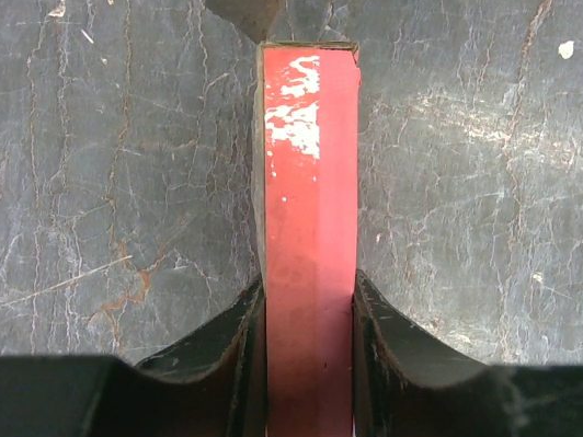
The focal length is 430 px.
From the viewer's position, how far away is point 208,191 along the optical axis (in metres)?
0.20

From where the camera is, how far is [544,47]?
17.5 centimetres

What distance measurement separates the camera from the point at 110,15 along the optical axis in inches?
7.87

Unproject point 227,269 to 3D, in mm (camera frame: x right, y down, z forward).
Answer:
(-30, 24, 204)

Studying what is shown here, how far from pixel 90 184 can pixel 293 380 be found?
0.15 meters

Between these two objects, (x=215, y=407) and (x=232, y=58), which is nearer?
(x=215, y=407)

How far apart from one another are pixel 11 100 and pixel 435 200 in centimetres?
20.3

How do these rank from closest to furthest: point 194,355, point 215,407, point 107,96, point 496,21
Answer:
point 215,407
point 194,355
point 496,21
point 107,96

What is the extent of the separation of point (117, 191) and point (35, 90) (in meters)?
0.06

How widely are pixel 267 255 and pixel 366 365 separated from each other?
0.04 metres

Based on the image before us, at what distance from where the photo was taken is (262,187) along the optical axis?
11.4 cm

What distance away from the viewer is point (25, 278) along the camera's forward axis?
218mm

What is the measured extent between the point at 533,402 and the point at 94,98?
217 mm

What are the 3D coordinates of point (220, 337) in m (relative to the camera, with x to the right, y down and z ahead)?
(-0.014, 0.025, 0.089)

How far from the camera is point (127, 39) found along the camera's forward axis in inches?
7.86

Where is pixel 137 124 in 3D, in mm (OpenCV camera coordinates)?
(-71, -43, 203)

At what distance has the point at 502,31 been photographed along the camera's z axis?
17.7 cm

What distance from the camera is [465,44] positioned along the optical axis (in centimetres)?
17.9

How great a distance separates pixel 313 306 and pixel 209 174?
4.16 inches

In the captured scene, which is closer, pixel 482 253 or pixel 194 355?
pixel 194 355

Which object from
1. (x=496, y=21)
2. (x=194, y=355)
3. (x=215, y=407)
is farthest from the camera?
(x=496, y=21)

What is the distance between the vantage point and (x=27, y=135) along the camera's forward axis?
21.1 cm

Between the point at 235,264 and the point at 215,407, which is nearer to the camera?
the point at 215,407
